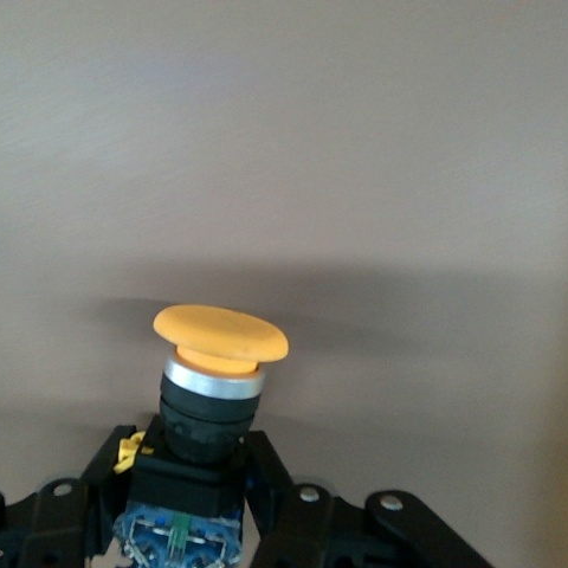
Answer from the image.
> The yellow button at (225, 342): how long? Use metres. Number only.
0.036
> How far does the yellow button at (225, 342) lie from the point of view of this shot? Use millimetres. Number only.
117
